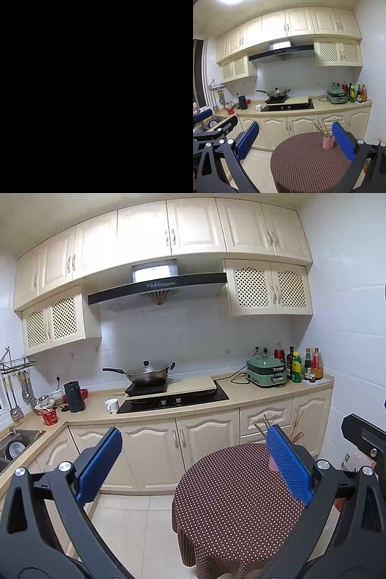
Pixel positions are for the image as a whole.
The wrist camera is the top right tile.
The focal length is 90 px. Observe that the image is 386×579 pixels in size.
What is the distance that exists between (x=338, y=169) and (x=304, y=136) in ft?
1.42

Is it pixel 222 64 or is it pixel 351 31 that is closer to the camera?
pixel 351 31

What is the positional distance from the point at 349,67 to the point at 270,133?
172.5 cm

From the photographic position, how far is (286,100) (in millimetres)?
1345

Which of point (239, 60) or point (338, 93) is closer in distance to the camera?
point (338, 93)

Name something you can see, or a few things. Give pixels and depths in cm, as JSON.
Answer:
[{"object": "pink cup", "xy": [328, 142], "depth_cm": 52.3}, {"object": "wok", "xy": [276, 93], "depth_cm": 130.5}, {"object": "white mug", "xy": [258, 107], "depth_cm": 127.9}, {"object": "brown dotted cloth", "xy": [304, 160], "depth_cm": 48.5}, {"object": "kitchen counter", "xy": [325, 106], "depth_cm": 112.1}, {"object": "green cooker", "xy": [336, 96], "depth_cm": 109.9}]

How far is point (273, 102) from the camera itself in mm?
1273

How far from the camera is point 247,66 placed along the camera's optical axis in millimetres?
1341

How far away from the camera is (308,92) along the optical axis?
62.60 inches

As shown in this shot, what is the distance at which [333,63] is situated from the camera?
43.76 inches

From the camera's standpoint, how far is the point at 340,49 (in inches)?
40.73

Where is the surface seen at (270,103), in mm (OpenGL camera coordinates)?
(-274, -97, -1284)

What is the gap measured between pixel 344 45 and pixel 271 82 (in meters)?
1.40

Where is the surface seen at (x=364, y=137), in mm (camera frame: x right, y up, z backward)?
(1202, -678, -992)

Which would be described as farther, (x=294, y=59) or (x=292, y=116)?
(x=294, y=59)

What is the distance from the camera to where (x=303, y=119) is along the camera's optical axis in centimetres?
110.9

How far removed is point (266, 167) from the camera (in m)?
1.04

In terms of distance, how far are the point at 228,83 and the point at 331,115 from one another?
2084 millimetres
